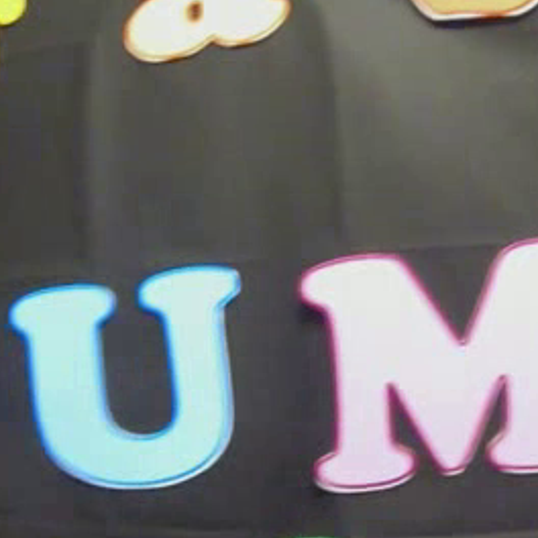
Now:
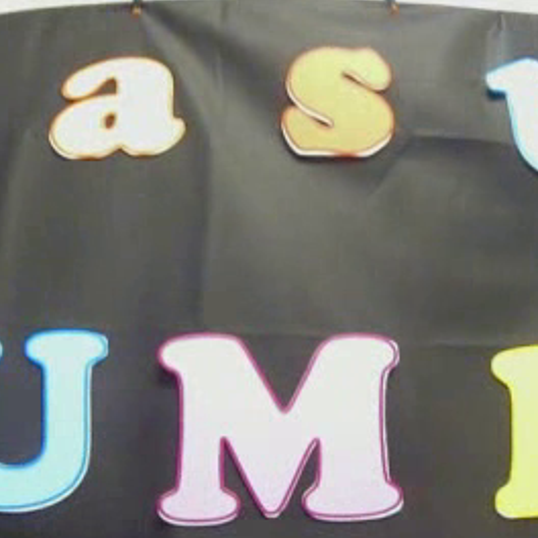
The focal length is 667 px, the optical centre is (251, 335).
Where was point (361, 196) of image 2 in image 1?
[522, 64]
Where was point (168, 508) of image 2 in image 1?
[328, 473]
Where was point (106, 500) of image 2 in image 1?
[257, 466]
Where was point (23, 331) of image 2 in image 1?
[135, 275]
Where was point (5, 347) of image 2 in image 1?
[117, 297]
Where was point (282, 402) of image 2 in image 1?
[457, 332]
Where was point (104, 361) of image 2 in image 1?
[237, 300]
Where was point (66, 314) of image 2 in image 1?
[182, 249]
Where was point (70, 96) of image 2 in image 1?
out of view
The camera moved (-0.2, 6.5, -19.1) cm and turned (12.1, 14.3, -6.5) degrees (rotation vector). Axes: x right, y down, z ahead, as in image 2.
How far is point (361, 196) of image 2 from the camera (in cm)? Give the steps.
Match in image 1: (522, 64)
Lens distortion: too large to triangulate
Depth by eye ≈ 104.5 cm
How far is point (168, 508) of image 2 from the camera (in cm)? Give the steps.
Match in image 1: (328, 473)
Lens distortion: too large to triangulate
Depth by eye ≈ 90.9 cm
